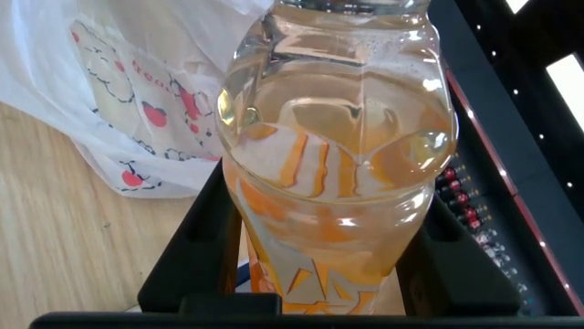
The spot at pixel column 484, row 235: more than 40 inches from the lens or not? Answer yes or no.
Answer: Yes
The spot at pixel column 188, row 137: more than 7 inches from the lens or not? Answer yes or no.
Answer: Yes
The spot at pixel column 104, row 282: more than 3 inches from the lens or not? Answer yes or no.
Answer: Yes
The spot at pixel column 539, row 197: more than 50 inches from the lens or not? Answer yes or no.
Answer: Yes
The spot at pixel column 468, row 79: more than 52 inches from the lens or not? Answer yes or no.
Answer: Yes
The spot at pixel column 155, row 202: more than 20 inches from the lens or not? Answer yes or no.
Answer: No
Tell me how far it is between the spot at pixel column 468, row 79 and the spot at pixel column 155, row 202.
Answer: 81.2 inches
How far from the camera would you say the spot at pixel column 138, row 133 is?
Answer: 11.2 inches
